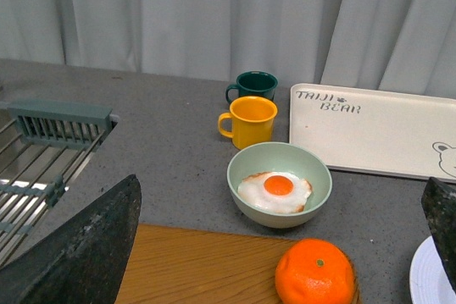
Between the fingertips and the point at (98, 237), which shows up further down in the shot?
The point at (98, 237) is further down in the shot.
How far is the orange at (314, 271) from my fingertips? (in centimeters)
Distance is 24 cm.
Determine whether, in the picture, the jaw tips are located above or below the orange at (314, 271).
The jaw tips appear above the orange at (314, 271) in the picture.
